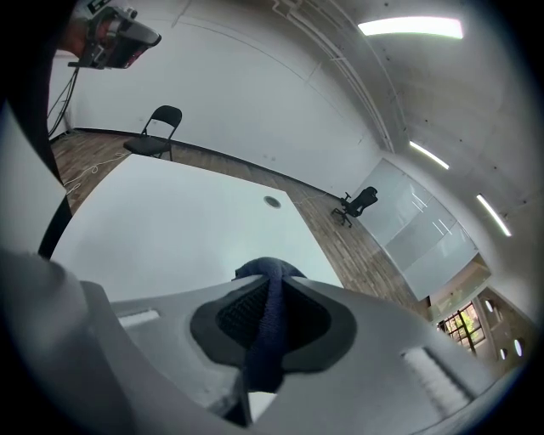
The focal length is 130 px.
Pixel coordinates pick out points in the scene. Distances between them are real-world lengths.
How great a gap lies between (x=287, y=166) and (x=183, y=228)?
3.00 metres

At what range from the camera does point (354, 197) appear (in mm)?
4161

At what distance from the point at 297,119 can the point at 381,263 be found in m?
3.59

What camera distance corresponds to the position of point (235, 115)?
183.3cm

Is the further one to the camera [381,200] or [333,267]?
[381,200]

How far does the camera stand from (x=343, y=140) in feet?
9.15

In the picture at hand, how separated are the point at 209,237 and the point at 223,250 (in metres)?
0.04

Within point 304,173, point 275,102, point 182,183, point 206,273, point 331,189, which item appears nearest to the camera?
point 206,273

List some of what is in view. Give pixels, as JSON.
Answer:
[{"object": "cloth", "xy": [265, 319]}]

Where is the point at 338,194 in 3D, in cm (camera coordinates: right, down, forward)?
(223.6, -70.5, 429.8)

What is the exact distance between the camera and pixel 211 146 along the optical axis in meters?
2.08

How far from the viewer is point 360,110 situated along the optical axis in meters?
2.24

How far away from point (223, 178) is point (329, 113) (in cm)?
304.7

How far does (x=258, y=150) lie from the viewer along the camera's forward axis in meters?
2.46

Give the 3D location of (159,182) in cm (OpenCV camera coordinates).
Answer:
(-27.8, -7.8, 24.0)

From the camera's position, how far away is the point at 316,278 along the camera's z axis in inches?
10.58

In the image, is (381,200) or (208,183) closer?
(208,183)

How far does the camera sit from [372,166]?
3.70 m
